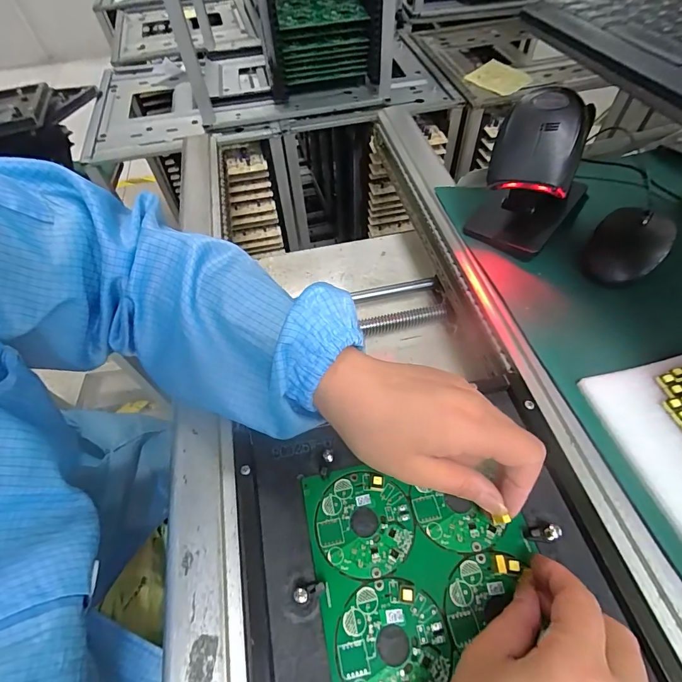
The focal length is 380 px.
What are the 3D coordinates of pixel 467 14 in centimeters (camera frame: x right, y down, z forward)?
(29.8, -77.1, 90.0)

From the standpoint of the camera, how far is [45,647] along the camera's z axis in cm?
18.8

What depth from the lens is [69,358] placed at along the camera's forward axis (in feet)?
0.997

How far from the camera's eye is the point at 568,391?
301mm

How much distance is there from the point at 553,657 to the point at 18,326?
339mm

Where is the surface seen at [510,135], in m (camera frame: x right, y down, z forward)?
(0.144, -0.175, 0.325)

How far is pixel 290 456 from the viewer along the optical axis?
294mm

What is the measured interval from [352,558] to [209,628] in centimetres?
9.4

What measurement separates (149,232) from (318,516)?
0.234 m

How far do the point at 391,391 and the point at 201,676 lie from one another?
0.636 feet

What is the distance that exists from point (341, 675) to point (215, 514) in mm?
122

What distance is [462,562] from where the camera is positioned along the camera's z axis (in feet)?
0.816

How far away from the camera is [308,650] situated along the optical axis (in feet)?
0.747

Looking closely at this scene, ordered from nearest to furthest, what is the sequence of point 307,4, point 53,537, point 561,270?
point 53,537 < point 561,270 < point 307,4

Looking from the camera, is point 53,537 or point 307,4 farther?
point 307,4

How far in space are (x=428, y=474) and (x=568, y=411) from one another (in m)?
0.145

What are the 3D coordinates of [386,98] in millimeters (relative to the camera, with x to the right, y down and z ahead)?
(78, -413, 650)

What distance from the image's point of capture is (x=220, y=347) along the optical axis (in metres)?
0.275

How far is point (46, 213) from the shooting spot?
25.1cm

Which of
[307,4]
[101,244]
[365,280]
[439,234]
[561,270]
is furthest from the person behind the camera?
[307,4]

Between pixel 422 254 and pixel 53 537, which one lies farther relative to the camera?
pixel 422 254

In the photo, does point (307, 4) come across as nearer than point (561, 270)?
No

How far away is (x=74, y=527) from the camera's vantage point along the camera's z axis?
0.817 ft
